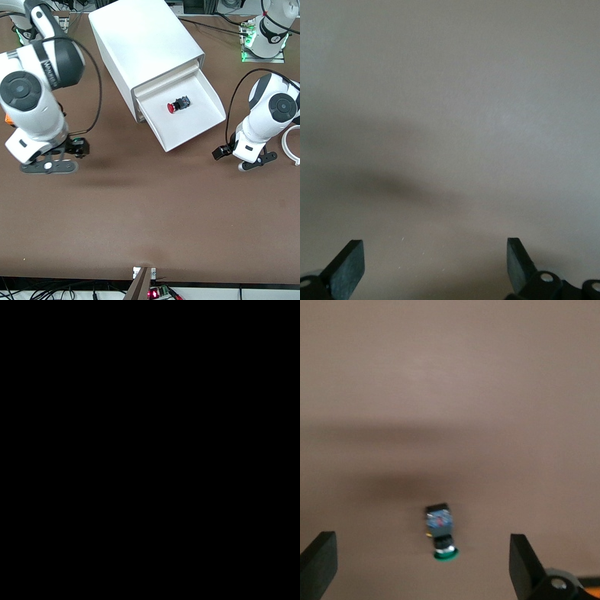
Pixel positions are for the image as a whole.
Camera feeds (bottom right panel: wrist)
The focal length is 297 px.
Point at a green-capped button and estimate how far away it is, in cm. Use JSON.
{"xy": [441, 536], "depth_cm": 43.5}
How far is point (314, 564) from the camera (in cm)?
12.4
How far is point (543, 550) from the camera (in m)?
0.48
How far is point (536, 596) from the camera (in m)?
0.10
